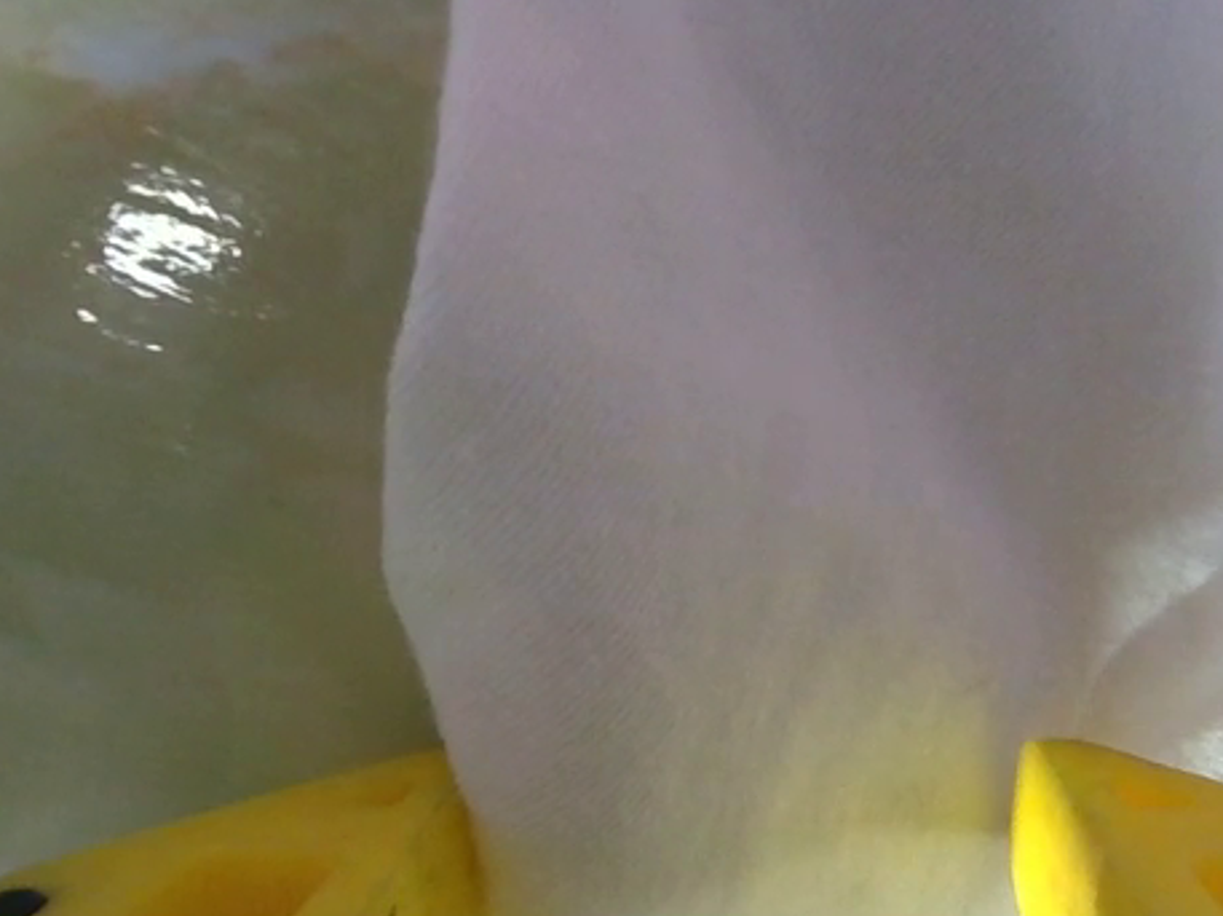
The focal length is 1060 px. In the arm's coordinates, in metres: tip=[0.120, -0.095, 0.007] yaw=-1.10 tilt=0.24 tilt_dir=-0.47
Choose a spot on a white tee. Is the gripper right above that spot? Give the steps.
White tee: pixel (962, 293)
Spot straight below the gripper: (758, 727)
Error right in the picture ~ 0.014 m
Error up in the picture ~ 0.041 m
Picture right, in the arm's axes = (cos(yaw), sin(yaw)) = (cos(-1.10), sin(-1.10)) = (0.454, -0.891)
Picture up, in the arm's axes = (-sin(yaw), cos(yaw)) = (0.891, 0.454)
Move = error right * picture right + error up * picture up = 0.014 * (0.454, -0.891) + 0.041 * (0.891, 0.454) = (0.043, 0.006) m
Goal = tip + move = (0.120, -0.095) + (0.043, 0.006) = (0.163, -0.089) m
Distance to move = sqrt(0.043**2 + 0.006**2) = 0.043 m
Lined up (within 0.02 m)? 0.043 >= 0.02, so no
